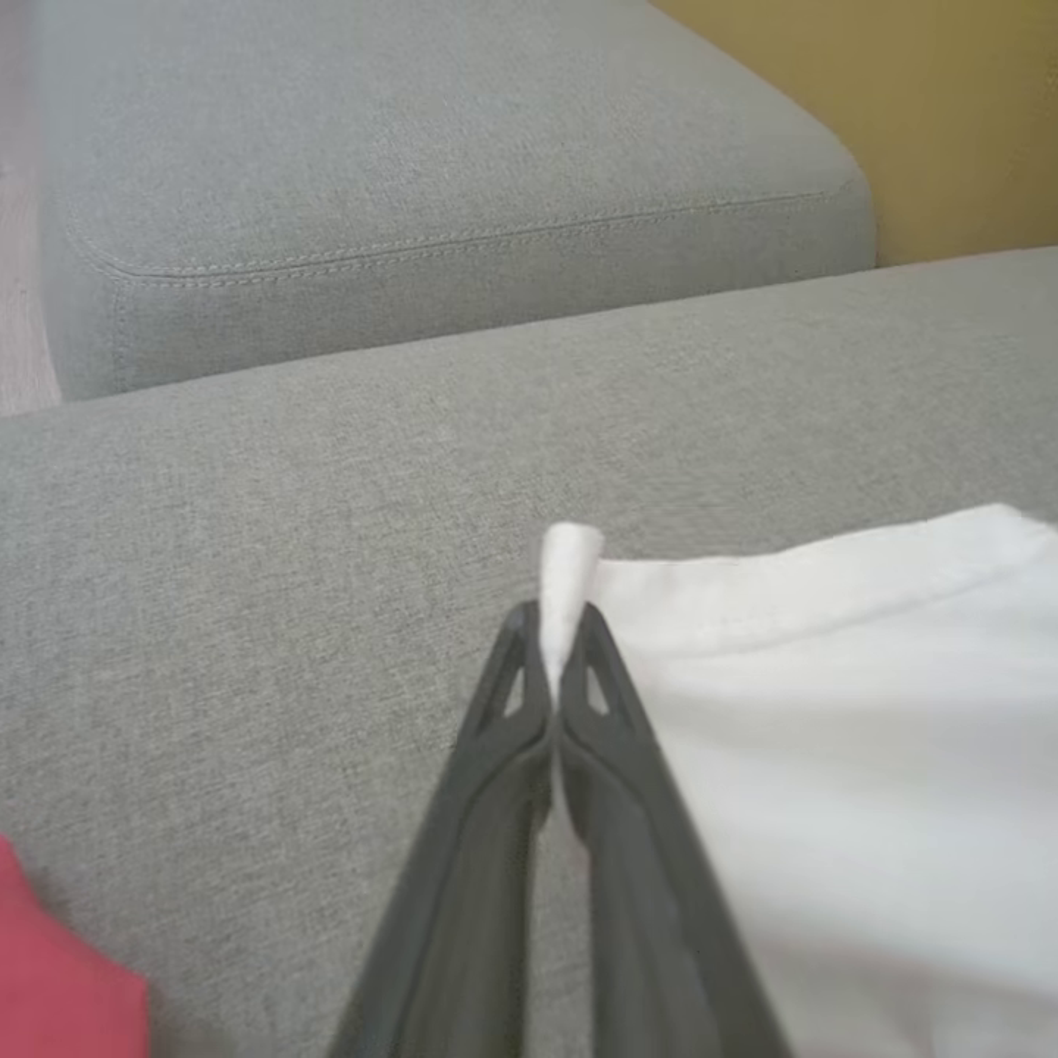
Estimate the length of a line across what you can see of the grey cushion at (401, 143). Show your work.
Real size ≈ 49.9 cm
Opposite edges: (45, 202), (764, 84)
Apparent size = √((764 − 45)² + (202 − 84)²) = 729 px
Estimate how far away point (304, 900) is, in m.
0.141
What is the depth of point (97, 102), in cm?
43.5
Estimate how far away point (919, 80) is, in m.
0.514
